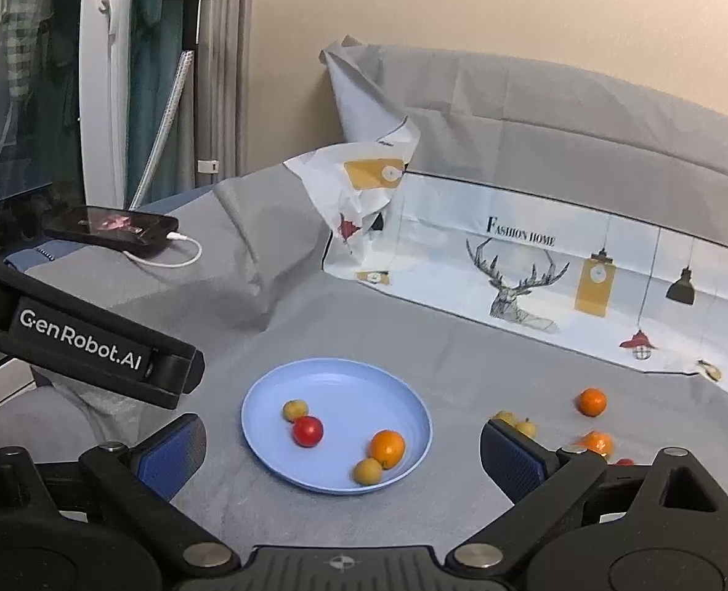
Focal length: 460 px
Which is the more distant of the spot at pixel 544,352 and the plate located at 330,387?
The spot at pixel 544,352
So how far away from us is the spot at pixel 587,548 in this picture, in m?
0.054 meters
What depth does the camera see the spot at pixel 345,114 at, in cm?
84.6 centimeters
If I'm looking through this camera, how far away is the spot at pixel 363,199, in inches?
32.1 inches
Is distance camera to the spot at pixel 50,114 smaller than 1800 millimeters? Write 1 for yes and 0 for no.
1
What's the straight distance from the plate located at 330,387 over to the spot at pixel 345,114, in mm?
558 millimeters
